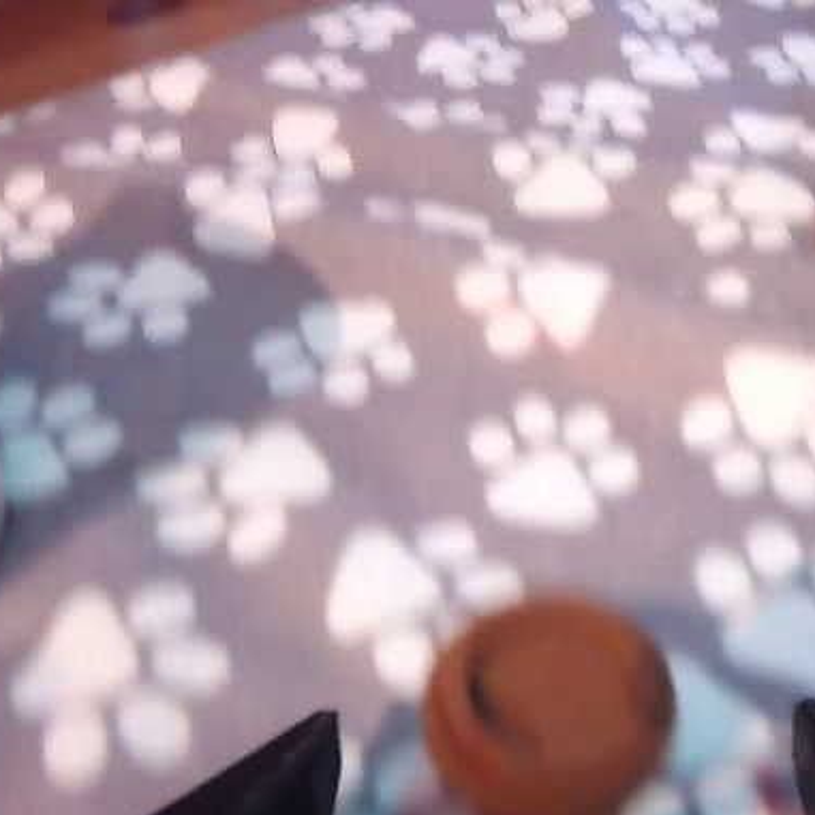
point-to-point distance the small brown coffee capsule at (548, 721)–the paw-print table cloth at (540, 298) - 0.11 meters
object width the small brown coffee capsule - 0.03 meters
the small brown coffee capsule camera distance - 0.11 meters
